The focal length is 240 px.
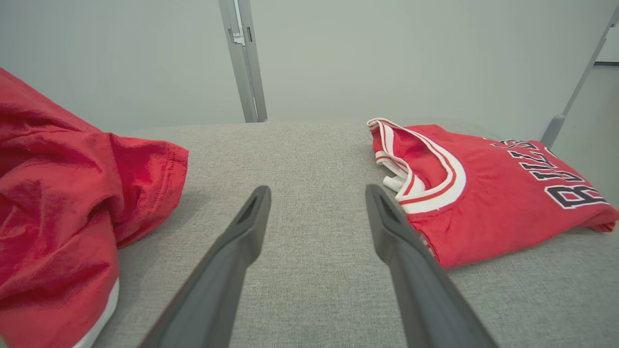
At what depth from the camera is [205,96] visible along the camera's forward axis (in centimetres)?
66.8

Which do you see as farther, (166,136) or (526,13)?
(526,13)

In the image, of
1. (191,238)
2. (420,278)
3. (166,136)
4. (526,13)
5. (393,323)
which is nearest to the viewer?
(420,278)

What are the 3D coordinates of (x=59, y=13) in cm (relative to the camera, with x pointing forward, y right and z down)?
(53.2, -60.7, -39.5)

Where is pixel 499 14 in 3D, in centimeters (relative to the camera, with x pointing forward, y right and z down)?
(55.0, 47.2, -39.3)

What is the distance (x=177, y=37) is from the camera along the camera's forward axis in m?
0.576

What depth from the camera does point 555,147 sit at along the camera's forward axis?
0.793m

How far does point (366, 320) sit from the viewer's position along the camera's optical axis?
0.528 feet

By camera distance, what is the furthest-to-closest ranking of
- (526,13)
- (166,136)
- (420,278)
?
(526,13) > (166,136) > (420,278)

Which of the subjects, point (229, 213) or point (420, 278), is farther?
point (229, 213)

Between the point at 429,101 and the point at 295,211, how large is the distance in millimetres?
629

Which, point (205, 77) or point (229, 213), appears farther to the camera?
point (205, 77)

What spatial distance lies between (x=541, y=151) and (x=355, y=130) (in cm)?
23.6

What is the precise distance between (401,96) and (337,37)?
0.807 ft

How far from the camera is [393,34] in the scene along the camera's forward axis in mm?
580

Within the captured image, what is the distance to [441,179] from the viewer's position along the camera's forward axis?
0.223 meters

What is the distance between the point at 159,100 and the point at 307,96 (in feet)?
1.400

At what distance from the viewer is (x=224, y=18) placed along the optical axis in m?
0.555

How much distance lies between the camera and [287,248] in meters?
0.204

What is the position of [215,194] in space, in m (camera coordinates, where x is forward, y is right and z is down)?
(0.261, -0.102, 0.022)

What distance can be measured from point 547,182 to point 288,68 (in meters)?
0.578

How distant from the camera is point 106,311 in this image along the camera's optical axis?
16.1 centimetres

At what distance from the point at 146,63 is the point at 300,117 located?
0.434m
